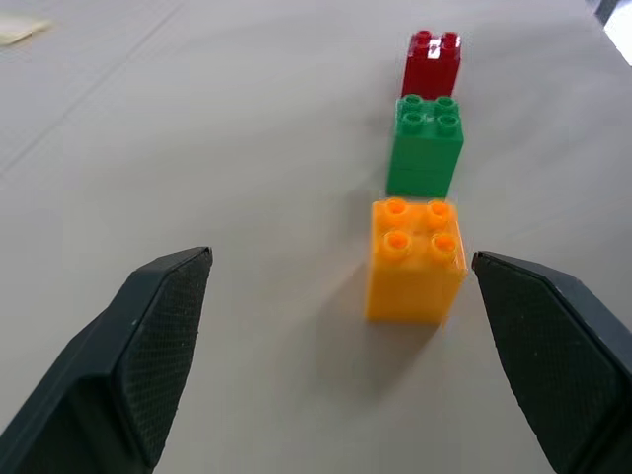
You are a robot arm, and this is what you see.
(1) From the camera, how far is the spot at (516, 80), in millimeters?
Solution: 275 millimeters
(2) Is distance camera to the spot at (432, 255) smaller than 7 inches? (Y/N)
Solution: Y
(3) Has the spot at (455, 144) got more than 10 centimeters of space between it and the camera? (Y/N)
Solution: Y
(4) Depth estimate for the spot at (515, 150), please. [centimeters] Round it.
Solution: 22 centimeters
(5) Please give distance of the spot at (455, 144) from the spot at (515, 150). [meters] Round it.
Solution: 0.07 meters
